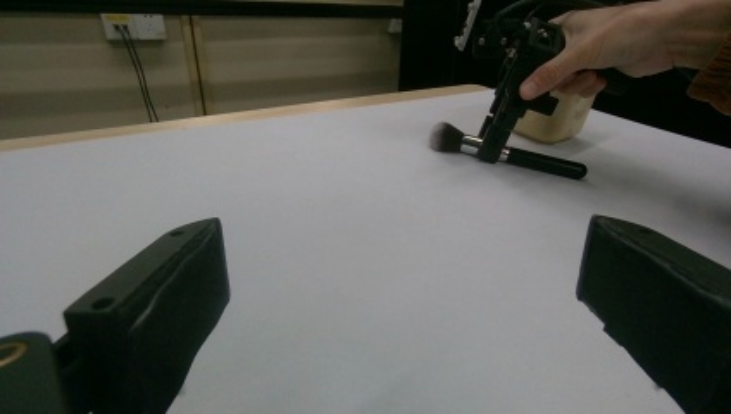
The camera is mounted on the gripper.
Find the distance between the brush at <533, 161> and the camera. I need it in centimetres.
38.8 centimetres.
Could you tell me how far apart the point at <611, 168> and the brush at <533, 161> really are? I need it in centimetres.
10.5 centimetres.
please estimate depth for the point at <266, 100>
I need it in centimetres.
163.0 centimetres.
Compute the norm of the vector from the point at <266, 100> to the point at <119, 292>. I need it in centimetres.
168.7 centimetres.
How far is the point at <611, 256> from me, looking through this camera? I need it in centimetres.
8.2 centimetres.
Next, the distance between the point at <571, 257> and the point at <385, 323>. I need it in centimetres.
15.5 centimetres.
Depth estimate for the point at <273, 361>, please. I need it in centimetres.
18.3 centimetres.
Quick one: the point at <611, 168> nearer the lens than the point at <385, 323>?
No.
